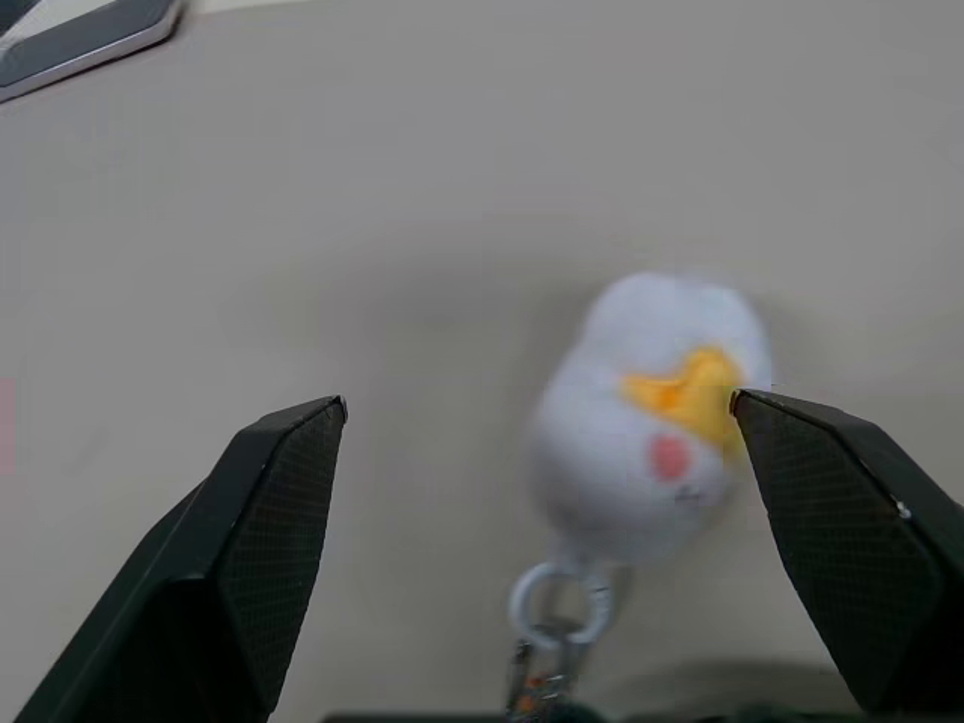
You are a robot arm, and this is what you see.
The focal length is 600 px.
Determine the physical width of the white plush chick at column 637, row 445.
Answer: 1.6 inches.
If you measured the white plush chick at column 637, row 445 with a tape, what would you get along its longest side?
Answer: 2.6 inches.
